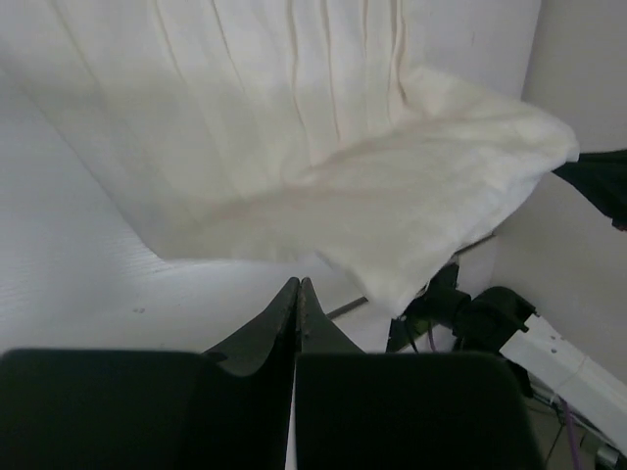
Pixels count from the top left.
closer to viewer the spot at (472, 50) vs the spot at (143, 216):
spot at (143, 216)
excess range of the spot at (597, 64) relative to the spot at (64, 44) (millimeters):
422
distance from camera to the spot at (508, 242) (millimeters):
801
depth to the spot at (496, 251) (millimeters):
821
estimated 3D distance, the spot at (120, 338) to the spot at (508, 242) (millimeters):
759
d(the spot at (64, 44), the spot at (597, 64)) (millimeters):
762
the spot at (120, 338) depth (millimeters):
282
